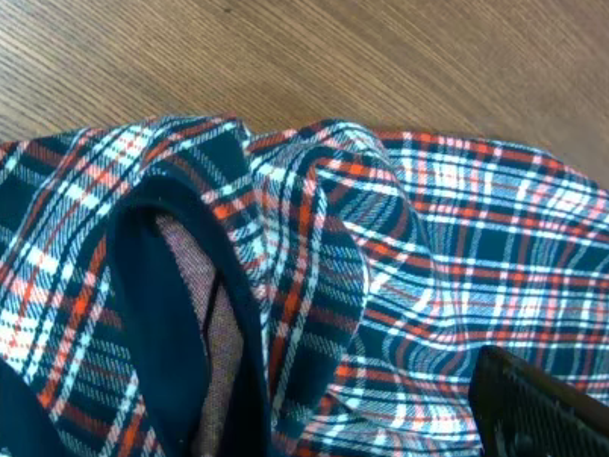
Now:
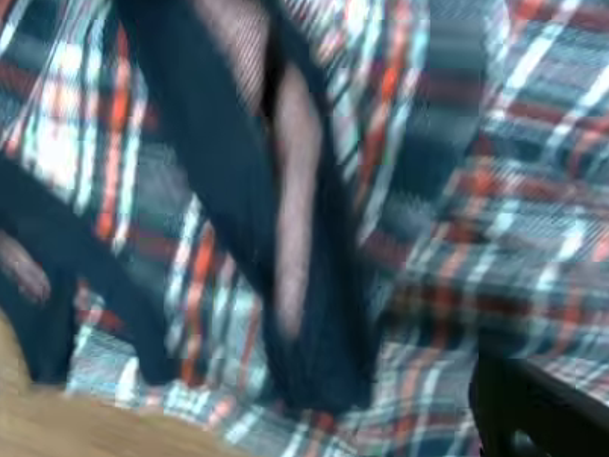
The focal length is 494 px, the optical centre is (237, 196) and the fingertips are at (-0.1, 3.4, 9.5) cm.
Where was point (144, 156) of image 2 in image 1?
[94, 348]
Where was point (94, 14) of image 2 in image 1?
[74, 233]
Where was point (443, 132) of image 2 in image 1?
[325, 347]
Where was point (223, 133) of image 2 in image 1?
[171, 347]
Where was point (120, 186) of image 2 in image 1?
[66, 369]
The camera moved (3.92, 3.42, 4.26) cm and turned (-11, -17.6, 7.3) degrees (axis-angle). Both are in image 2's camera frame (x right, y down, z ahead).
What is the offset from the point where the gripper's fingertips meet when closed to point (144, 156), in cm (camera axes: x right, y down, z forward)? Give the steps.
In image 1: (94, 348)
Lens distortion: small
Corrected for the turn = (94, 348) rotated by (11, 17.6, -7.3) degrees = (265, 251)
Shift in x = 265 − 144 = 121 px
Pixels from centre = 265 − 237 = 28 px
Depth = (focal length × move right − pixels from centre × move ahead) / shift = (494 × 3.92 − 28 × 4.26) / 121 = (1936.48 − 119.28) / 121 = 1817.2 / 121 = 15.0 cm
Right of the camera = (x − centre x) × depth / focal length = (144 − 237) × 15.0 / 494 = -2.8 cm
Down from the camera = (y − centre y) × depth / focal length = (156 − 196) × 15.0 / 494 = -1.2 cm
From the fingertips = (right, down, depth) − fingertips = (-2.8, -1.2, 15.0) − (-0.1, 3.4, 9.5) = (-2.7, -4.6, 5.5) cm
Between the fingers? no
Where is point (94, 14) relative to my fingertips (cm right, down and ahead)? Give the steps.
In image 1: (74, 233)
Lens distortion: small
Corrected for the turn = (74, 233) rotated by (11, 17.6, -7.3) degrees = (231, 148)
Shift in x = 231 − 94 = 137 px
Pixels from centre = 231 − 237 = -6 px
Depth = (focal length × move right − pixels from centre × move ahead) / shift = (494 × 3.92 − (-6) × 4.26) / 137 = (1936.48 − (-25.56)) / 137 = 1962.04 / 137 = 14.3 cm
Right of the camera = (x − centre x) × depth / focal length = (94 − 237) × 14.3 / 494 = -4.1 cm
Down from the camera = (y − centre y) × depth / focal length = (14 − 196) × 14.3 / 494 = -5.3 cm
From the fingertips = (right, down, depth) − fingertips = (-4.1, -5.3, 14.3) − (-0.1, 3.4, 9.5) = (-4.0, -8.7, 4.8) cm
Between the fingers? no
